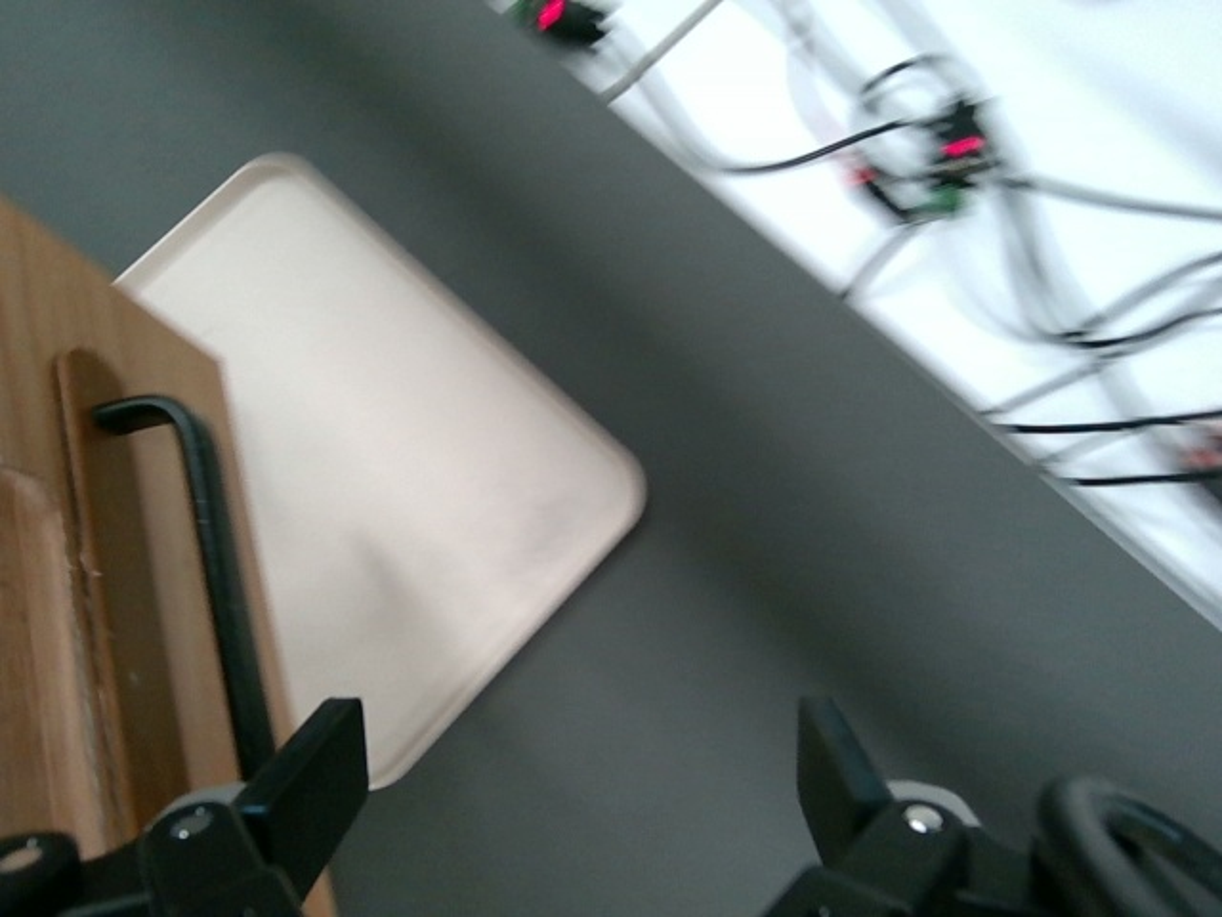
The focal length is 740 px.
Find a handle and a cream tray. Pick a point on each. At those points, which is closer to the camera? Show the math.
Handle: at (210, 574), depth ≈ 20.6 cm
Cream tray: at (380, 438), depth ≈ 49.8 cm
Depths: 20.6 < 49.8
Closer: handle
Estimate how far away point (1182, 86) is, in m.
0.541
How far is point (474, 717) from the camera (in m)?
0.462
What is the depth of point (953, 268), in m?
0.516
